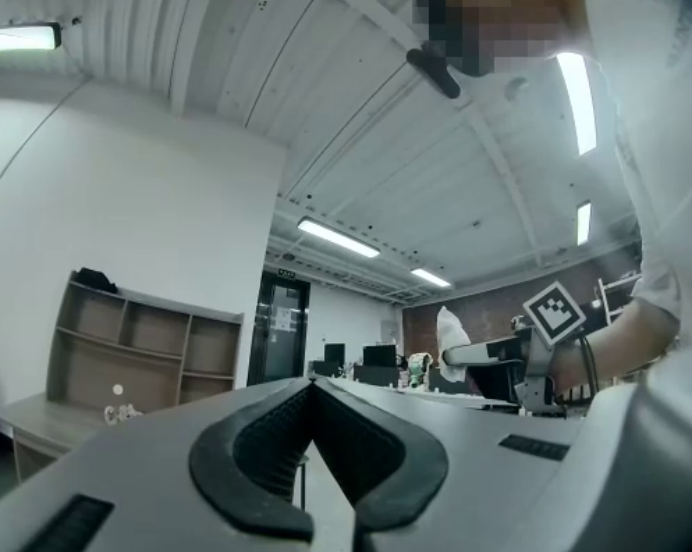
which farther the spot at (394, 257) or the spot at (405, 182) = The spot at (394, 257)
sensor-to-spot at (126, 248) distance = 0.77 meters
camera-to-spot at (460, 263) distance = 4.25 meters
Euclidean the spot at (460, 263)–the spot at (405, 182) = 2.69 meters
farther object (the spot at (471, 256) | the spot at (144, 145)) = The spot at (471, 256)
